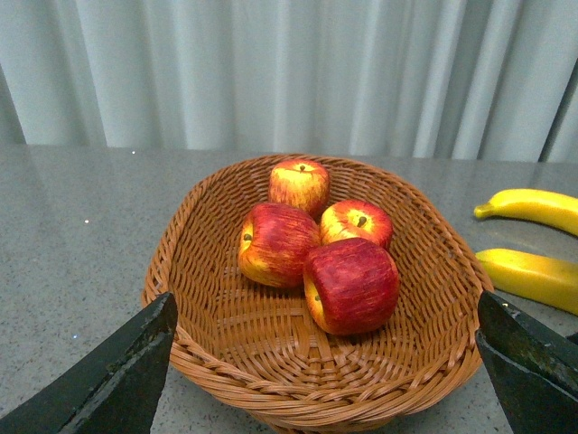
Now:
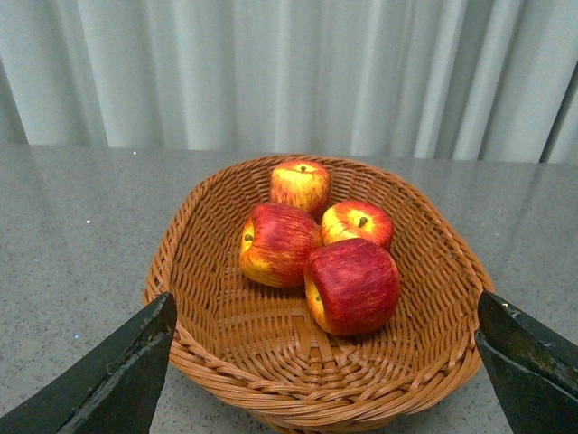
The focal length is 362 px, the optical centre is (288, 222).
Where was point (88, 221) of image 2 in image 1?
[86, 221]
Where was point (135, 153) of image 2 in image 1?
[133, 152]
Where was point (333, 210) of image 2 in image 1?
[332, 209]
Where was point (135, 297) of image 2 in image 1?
[134, 297]
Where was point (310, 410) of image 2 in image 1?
[309, 410]
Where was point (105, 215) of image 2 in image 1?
[103, 215]
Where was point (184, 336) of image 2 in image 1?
[183, 336]
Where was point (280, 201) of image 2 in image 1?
[279, 200]
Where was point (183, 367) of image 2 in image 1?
[182, 367]
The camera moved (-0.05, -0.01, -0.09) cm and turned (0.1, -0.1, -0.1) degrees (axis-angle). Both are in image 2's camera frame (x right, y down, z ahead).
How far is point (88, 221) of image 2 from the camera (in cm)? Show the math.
Match in image 1: (86, 221)
Lens distortion: small
Corrected for the turn = (86, 221) rotated by (-0.1, 0.1, 0.1) degrees = (87, 221)
Shift in x = 87 - 88 = -1 px, too small to triangulate
Depth by eye ≈ 43.3 cm
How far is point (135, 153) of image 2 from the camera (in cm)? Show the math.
Match in image 1: (133, 152)
Lens distortion: small
Corrected for the turn = (133, 152) rotated by (-0.1, 0.1, 0.1) degrees = (134, 152)
Shift in x = 134 - 135 = -1 px, too small to triangulate
Depth by eye ≈ 64.7 cm
